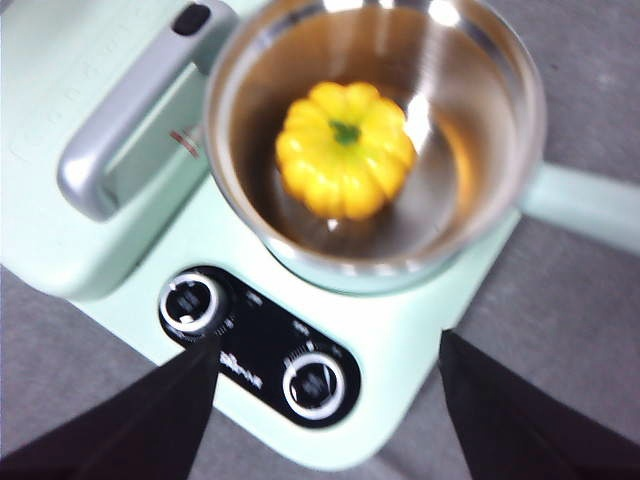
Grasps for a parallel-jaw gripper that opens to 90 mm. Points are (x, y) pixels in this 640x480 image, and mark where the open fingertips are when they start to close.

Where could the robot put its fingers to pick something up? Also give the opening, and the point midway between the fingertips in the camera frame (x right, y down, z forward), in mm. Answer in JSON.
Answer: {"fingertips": [[180, 350], [218, 259]], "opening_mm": 57, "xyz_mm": [-77, 39, 270]}

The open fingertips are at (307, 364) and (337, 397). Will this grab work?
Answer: No

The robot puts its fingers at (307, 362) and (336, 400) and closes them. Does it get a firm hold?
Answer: No

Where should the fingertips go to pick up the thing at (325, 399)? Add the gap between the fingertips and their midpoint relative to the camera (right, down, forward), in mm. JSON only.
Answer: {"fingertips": [[290, 342], [355, 422]], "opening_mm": 57, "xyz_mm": [-3, 81, 256]}

